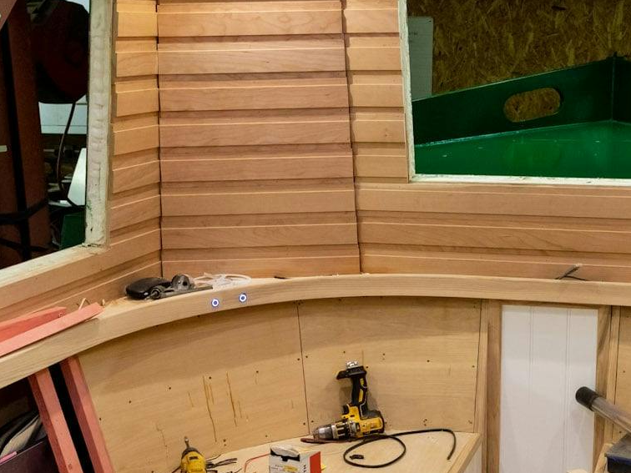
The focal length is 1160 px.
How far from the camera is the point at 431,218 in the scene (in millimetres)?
4601

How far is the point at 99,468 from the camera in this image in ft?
13.4

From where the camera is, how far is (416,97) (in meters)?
6.15

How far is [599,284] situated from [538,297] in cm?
24

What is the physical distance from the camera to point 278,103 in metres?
4.54

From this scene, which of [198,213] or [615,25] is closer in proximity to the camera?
[198,213]

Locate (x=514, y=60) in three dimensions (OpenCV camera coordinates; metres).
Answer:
(1.06, -0.93, 6.22)

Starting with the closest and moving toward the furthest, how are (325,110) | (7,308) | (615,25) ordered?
(7,308) < (325,110) < (615,25)

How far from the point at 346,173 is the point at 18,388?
1484 millimetres

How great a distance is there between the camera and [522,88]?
5.57 m

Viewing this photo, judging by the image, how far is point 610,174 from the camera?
4513 millimetres

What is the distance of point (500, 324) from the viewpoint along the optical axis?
182 inches

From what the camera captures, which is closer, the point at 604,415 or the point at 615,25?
the point at 604,415

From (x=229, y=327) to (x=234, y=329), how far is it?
0.02 m

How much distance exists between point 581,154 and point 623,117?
125cm

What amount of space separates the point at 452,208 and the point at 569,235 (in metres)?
0.47

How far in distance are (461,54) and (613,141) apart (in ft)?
6.07

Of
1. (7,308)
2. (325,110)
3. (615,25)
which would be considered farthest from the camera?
(615,25)

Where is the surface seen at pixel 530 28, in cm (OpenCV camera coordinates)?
(117, -112, 636)

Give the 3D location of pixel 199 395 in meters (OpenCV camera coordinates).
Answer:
(-0.44, 0.61, 4.45)

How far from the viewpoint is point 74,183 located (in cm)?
540

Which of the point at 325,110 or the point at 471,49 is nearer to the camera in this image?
the point at 325,110

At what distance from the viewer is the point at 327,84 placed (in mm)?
4510
